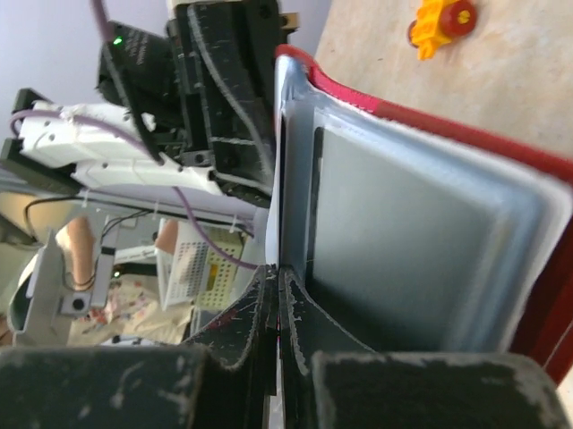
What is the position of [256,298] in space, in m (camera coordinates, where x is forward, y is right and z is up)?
(0.104, -0.008, -0.022)

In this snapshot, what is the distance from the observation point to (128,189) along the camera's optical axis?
805 millimetres

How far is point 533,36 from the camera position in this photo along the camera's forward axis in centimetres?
25.8

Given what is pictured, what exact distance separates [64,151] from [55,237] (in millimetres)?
336

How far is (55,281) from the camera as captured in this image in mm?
698

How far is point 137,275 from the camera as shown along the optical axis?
138.2 centimetres

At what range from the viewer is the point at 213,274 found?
3.166 feet

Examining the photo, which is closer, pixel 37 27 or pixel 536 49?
pixel 536 49

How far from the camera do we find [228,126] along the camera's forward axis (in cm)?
23.9

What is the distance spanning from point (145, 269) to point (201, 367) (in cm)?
145.6

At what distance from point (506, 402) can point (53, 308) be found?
806mm

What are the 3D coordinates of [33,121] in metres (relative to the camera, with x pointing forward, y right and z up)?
(0.426, -0.280, 0.103)

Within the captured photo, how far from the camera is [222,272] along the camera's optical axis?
963 mm

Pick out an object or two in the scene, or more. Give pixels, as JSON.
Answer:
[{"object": "pale card", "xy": [409, 237]}]

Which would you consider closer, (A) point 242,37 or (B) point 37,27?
(A) point 242,37

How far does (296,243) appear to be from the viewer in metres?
0.147

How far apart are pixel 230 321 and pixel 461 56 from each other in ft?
1.068

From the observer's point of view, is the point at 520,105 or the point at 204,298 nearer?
the point at 520,105
